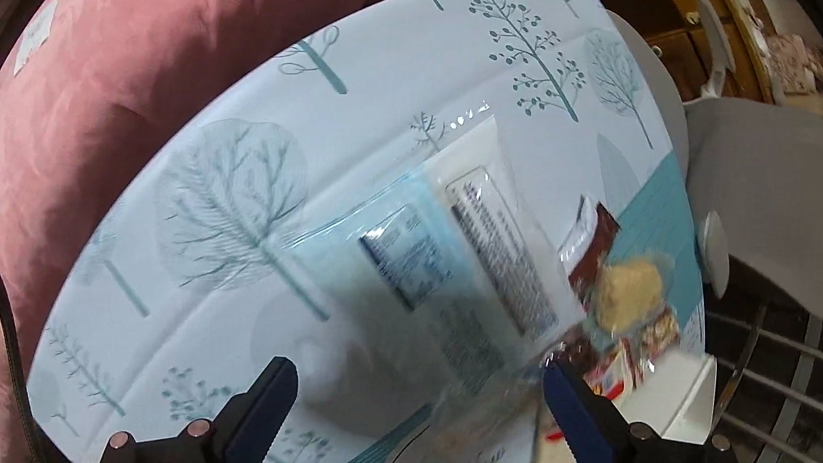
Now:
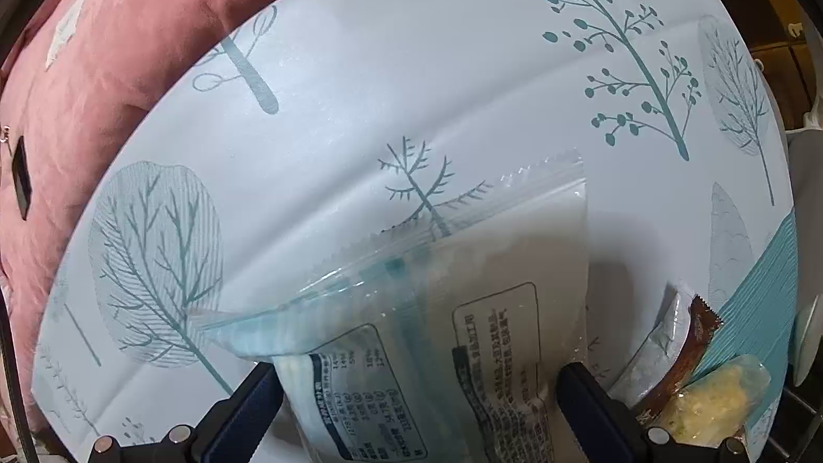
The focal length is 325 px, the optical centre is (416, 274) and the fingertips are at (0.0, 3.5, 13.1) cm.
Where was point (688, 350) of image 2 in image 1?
[602, 238]
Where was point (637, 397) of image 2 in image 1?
[574, 263]
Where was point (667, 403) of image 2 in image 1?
[596, 275]
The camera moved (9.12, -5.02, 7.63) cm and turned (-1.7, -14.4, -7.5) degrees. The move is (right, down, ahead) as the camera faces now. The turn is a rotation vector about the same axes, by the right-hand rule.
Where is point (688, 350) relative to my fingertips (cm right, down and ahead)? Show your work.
Match in image 1: (602, 238)
Lens distortion: too large to triangulate
Estimated depth ≈ 11.4 cm
Right of the camera ≈ 13.3 cm
Down from the camera ≈ 3.7 cm
Offset = (right, down, depth) - fingertips = (13.3, 3.7, 11.4) - (0.0, 3.5, 13.1) = (13.3, 0.2, -1.7) cm
Would the fingertips close on that exact spot? no
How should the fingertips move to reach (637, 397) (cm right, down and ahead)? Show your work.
Match in image 1: (574, 263)
Lens distortion: too large to triangulate
Estimated depth ≈ 11.2 cm
Right of the camera ≈ 9.8 cm
Down from the camera ≈ 5.5 cm
Offset = (right, down, depth) - fingertips = (9.8, 5.5, 11.2) - (0.0, 3.5, 13.1) = (9.8, 2.0, -1.9) cm
Would the fingertips close on that exact spot? no
